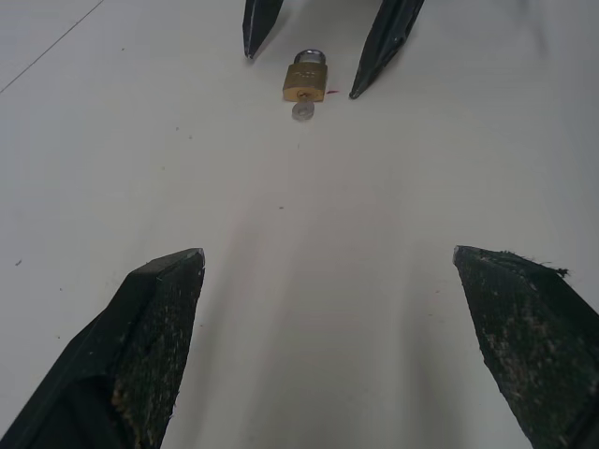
The 3D distance between the padlock near (305, 79) and pixel (256, 351) comes to 145 mm.
The estimated depth of pixel (401, 291) from the camera is 146 mm.
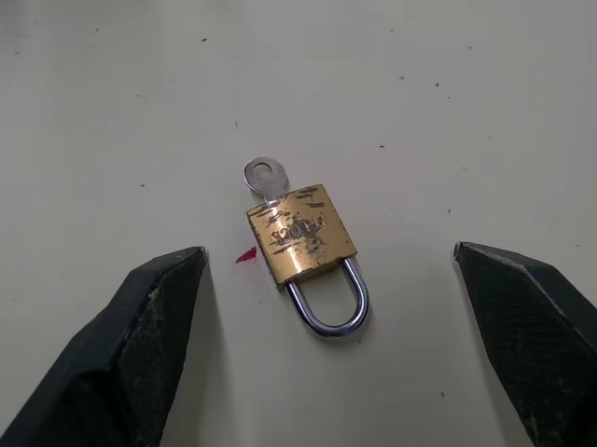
The 3D distance between the key near (263, 175) and pixel (480, 415) comes to 88 mm.
The estimated depth of pixel (480, 415) from the camera is 89 mm.
